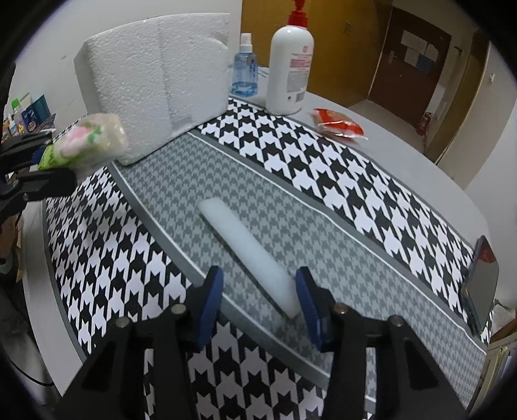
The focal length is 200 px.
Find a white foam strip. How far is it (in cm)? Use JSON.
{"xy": [271, 276], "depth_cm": 11.9}
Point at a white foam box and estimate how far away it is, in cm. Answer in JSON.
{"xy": [162, 72], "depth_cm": 14.5}
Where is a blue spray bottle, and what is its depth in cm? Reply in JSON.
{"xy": [245, 85], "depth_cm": 29.3}
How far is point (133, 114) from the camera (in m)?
0.152
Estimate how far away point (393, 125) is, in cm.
216.9
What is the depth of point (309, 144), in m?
0.217
